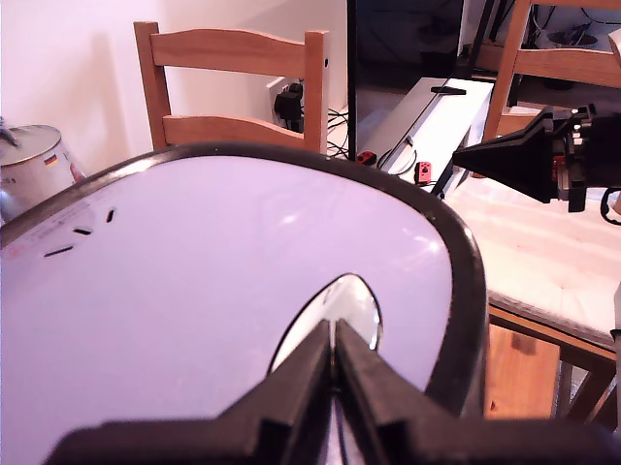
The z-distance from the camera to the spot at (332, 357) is 0.12m.
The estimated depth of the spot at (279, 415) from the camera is 0.08m.
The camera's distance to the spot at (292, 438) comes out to 0.07m.
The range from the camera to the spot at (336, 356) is 0.11m.
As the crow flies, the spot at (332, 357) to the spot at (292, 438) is 0.04m.
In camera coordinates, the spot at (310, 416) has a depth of 0.09m.
